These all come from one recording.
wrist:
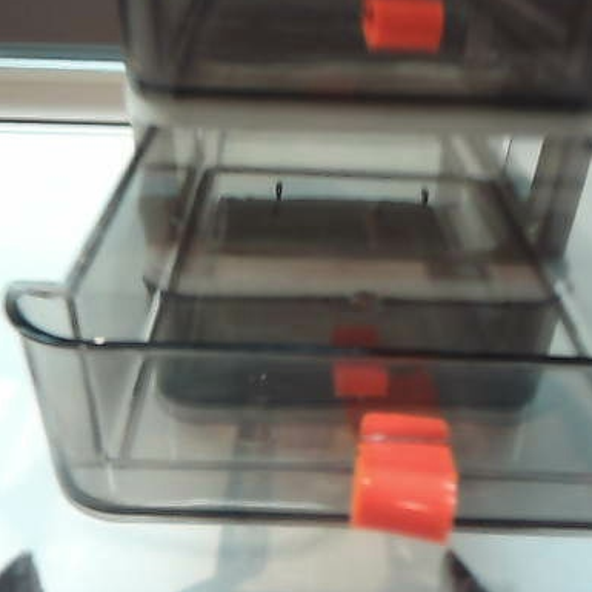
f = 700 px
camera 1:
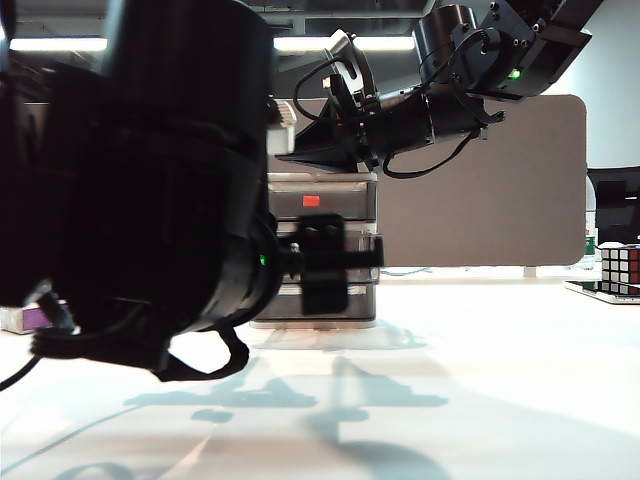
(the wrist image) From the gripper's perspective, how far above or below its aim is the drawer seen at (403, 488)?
0.2 centimeters up
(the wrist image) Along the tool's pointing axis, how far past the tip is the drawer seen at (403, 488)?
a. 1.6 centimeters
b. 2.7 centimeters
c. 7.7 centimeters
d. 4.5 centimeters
a
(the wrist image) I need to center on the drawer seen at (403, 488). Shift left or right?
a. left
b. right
b
